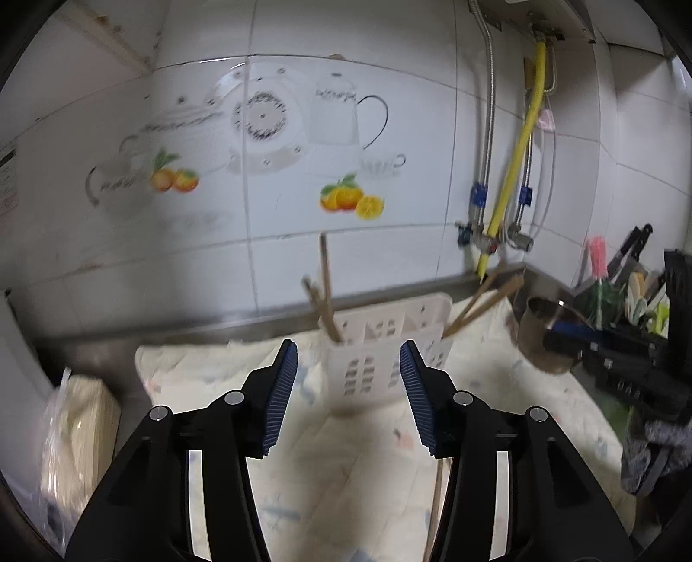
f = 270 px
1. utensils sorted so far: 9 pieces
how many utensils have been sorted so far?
9 pieces
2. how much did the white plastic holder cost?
can't tell from the photo
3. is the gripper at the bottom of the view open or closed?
it's open, with a gap between the two fingers.
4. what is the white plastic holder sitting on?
a pale patterned cloth
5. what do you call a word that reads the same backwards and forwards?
a palindrome
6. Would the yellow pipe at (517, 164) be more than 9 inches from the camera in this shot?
yes
